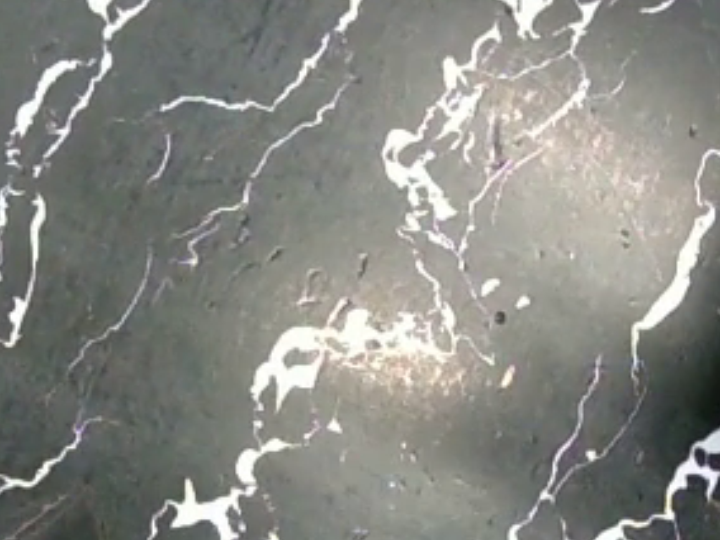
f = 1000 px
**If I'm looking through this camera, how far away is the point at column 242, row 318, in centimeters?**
29.8 centimeters

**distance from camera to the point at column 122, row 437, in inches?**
11.3 inches

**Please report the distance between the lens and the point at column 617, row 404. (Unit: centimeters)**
31.4 centimeters

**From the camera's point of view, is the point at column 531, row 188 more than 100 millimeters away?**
yes

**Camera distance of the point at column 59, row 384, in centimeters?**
28.7 centimeters

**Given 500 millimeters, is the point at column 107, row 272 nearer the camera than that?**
yes

